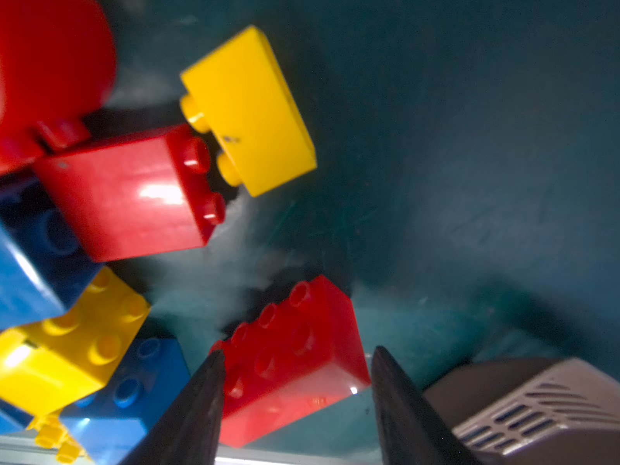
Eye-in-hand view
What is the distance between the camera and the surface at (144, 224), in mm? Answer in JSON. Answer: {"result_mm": 74}
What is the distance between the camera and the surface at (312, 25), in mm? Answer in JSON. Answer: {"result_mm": 65}
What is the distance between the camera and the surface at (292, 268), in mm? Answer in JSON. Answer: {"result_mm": 104}
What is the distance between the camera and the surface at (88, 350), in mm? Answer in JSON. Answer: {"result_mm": 82}
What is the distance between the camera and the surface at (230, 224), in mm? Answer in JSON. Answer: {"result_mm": 93}
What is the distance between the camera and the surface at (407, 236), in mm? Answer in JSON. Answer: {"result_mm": 98}
